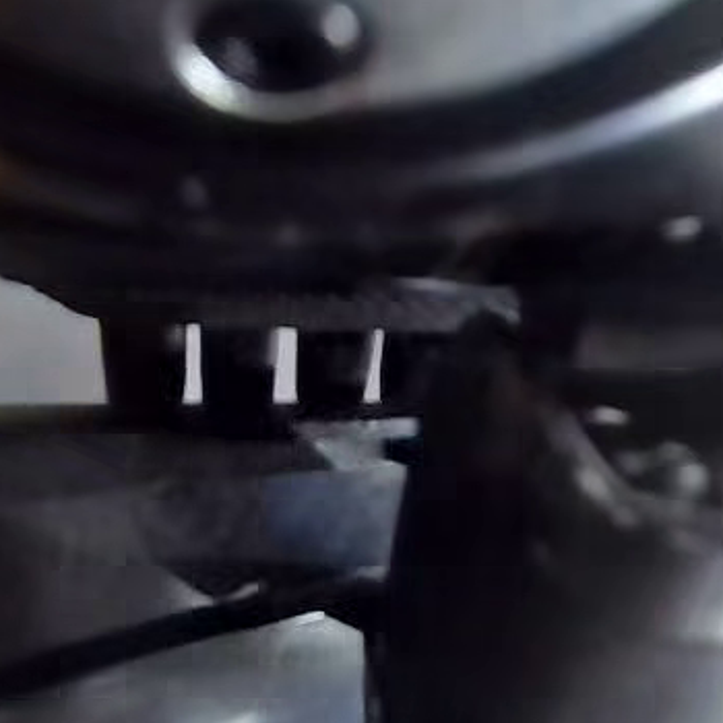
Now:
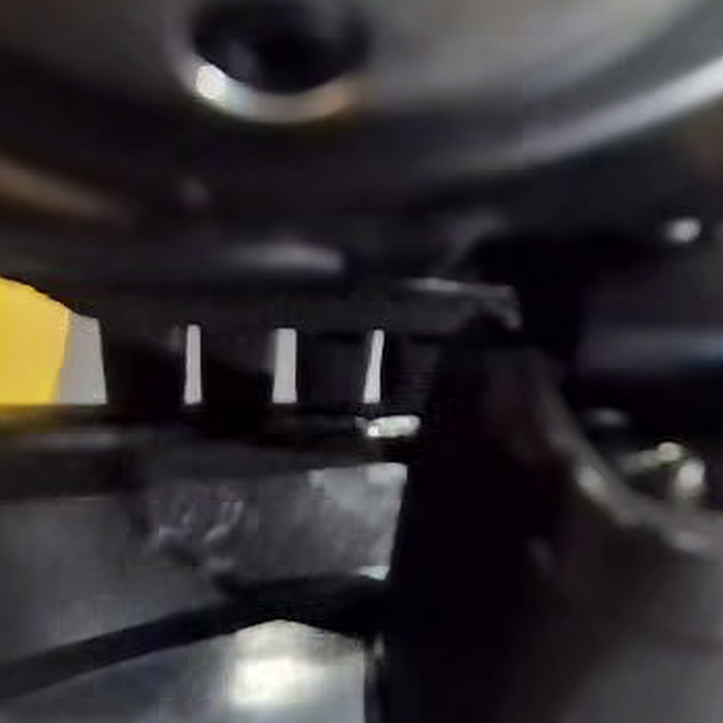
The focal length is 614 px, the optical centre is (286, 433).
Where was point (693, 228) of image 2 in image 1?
on the gripper
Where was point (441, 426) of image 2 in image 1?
on the gripper
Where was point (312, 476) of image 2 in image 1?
moved
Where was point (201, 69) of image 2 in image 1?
moved
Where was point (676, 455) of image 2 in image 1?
on the gripper
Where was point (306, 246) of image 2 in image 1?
on the gripper
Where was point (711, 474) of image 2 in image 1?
on the gripper
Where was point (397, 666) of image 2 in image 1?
on the gripper
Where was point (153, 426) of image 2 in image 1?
on the gripper
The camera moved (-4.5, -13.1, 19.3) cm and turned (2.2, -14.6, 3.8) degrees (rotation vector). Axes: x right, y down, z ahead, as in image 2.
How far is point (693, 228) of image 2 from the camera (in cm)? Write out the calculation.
Match in image 1: it moves with the camera, so can't triangulate
Depth ≈ 5.1 cm
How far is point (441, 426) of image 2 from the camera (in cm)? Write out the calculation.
Match in image 1: it moves with the camera, so can't triangulate
Depth ≈ 6.0 cm
